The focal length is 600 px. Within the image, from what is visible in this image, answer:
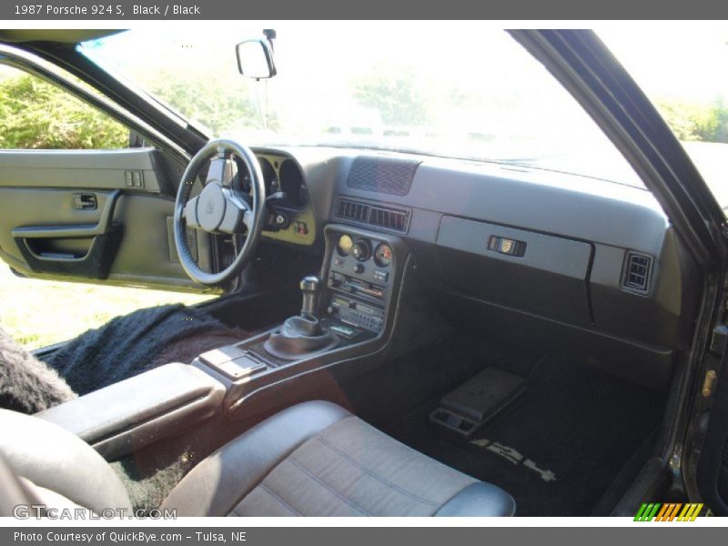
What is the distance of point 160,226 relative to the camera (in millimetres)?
3090

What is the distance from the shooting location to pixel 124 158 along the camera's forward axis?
9.91ft

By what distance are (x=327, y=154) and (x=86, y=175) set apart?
4.27 ft

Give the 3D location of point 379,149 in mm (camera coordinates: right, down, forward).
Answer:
(72, -554, 2699)

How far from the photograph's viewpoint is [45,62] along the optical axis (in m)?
2.53

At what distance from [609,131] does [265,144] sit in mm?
2015

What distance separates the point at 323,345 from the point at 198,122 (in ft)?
4.64

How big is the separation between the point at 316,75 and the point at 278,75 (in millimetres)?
203

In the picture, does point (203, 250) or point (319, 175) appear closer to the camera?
point (319, 175)

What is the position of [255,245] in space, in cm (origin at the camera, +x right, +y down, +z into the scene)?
(-38, -10, 212)

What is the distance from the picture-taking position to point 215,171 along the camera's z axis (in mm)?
2291

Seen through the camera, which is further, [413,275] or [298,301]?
[298,301]

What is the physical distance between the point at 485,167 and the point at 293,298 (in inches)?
55.4

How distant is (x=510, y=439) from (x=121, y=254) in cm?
214

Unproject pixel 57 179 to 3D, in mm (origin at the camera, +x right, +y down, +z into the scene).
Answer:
(-1571, -478, 3082)

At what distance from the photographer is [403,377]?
2594 mm

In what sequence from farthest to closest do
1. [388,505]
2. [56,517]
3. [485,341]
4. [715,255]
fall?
[485,341] > [715,255] > [388,505] > [56,517]

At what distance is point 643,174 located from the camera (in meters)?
1.36

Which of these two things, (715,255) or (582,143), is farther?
(582,143)

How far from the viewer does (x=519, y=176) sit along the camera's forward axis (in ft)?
6.86

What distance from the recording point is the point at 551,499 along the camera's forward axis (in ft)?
7.20

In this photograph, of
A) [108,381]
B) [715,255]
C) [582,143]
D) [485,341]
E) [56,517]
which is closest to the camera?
[56,517]

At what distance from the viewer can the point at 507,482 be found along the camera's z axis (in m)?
2.29
